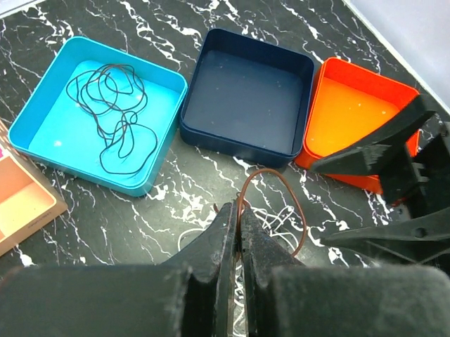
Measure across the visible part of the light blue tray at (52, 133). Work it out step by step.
True size ≈ 19.2 cm
Edges: (75, 175), (123, 52)
Size in pixels = √((123 − 75)² + (175 − 52)²) = 132 px
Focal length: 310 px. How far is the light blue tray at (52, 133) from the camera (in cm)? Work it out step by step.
Depth = focal length × true size / size in pixels = 310 × 19.2 / 132 = 45.1 cm
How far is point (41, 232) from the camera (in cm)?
40.6
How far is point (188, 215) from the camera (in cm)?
44.8
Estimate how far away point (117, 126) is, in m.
0.46
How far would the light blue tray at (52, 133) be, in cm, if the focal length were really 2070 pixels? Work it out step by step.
Depth = focal length × true size / size in pixels = 2070 × 19.2 / 132 = 301.1 cm
